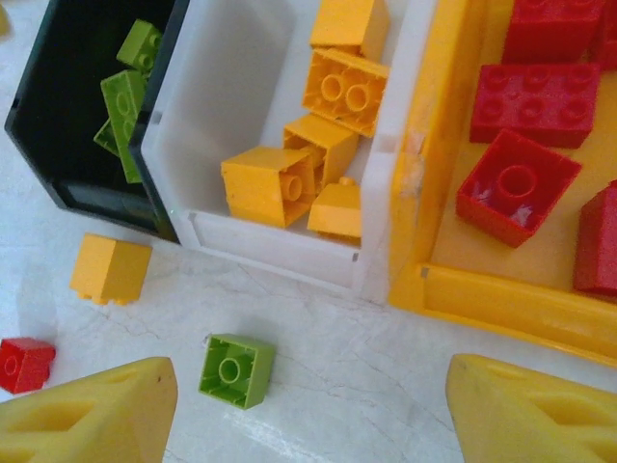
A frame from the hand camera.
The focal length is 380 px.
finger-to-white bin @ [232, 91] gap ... 17.1 cm
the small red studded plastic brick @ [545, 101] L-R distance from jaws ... right by 10.5 cm
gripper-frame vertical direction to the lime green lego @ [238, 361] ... down
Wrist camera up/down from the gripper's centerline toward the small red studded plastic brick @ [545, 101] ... up
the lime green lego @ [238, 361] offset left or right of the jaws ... left by 3.6 cm
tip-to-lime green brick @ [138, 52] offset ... left by 11.9 cm; up by 7.0 cm; forward by 22.5 cm
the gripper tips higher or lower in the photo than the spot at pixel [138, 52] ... lower
